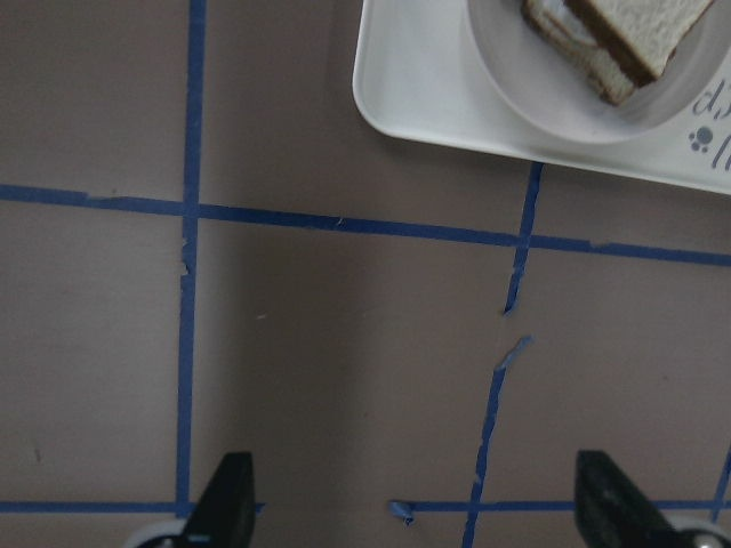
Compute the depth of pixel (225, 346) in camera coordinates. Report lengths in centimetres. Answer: 38.4 centimetres
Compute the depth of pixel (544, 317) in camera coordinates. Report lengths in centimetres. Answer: 41.2 centimetres
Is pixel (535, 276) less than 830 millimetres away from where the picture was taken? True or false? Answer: true
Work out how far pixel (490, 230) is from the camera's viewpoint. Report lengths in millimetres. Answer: 390 millimetres
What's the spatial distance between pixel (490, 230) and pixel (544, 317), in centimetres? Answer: 8.4 centimetres
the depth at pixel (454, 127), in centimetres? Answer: 36.7 centimetres
